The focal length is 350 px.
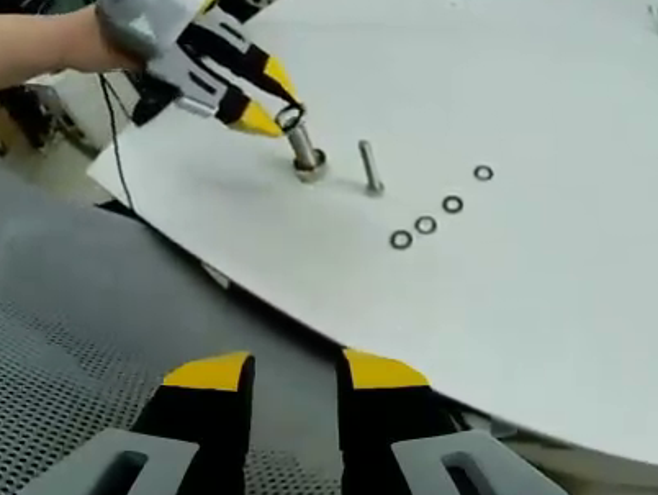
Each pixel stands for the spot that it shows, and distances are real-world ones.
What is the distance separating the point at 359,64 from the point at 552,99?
10.85 inches

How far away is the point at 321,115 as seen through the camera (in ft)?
1.33

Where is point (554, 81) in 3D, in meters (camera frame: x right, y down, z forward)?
(0.296, -0.192, 0.333)

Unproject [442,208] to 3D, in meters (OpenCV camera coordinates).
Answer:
(0.101, -0.031, 0.293)

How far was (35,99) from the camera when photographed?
245.2 cm

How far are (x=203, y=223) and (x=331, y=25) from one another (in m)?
0.45

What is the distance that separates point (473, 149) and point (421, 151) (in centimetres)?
5.5

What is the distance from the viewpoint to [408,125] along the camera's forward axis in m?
0.36

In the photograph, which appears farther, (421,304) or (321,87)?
(321,87)

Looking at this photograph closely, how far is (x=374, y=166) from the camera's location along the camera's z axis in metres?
0.29

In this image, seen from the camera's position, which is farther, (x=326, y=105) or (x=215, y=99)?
(x=326, y=105)

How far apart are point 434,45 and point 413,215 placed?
30.7 cm

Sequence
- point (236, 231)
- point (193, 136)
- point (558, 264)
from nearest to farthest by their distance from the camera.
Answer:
1. point (558, 264)
2. point (236, 231)
3. point (193, 136)

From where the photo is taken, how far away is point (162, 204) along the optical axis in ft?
1.31

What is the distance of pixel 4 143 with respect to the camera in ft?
9.64

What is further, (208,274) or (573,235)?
(208,274)

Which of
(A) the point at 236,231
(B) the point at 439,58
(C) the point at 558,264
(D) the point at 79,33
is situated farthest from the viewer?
(B) the point at 439,58

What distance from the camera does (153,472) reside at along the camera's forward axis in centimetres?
5.1

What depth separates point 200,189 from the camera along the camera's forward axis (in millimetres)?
392

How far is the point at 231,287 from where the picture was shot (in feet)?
1.07

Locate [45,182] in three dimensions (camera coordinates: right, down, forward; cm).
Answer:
(-258.9, -51.4, 234.8)

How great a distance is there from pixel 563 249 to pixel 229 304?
0.980ft

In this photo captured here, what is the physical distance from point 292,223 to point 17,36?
0.30 meters
